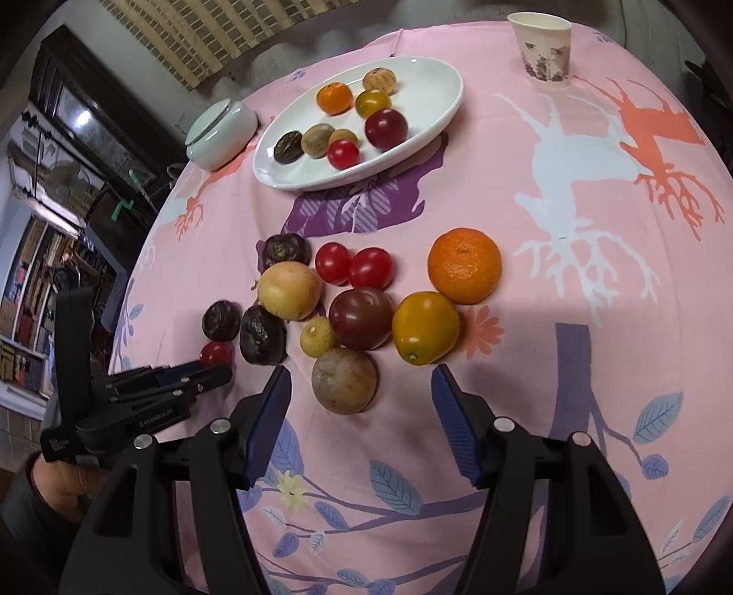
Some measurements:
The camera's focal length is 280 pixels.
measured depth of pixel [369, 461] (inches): 6.1
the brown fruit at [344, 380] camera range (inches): 6.0
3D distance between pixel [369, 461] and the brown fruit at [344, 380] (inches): 2.3
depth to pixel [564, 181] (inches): 6.3
